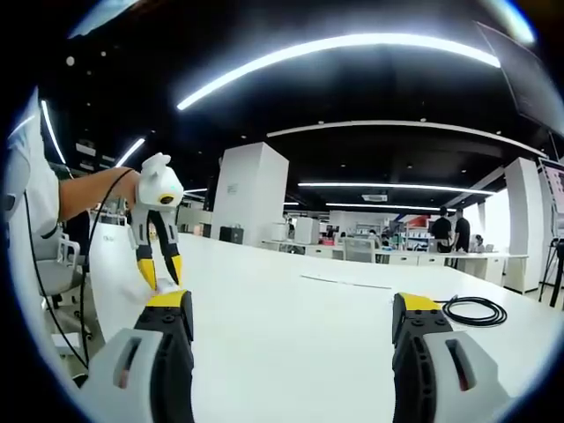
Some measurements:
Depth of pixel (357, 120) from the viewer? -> 259.7 cm
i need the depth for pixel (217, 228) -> 358.0 cm
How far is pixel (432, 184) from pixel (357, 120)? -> 335.0 cm
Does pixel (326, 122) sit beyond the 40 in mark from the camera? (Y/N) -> Y
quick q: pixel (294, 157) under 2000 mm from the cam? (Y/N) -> N
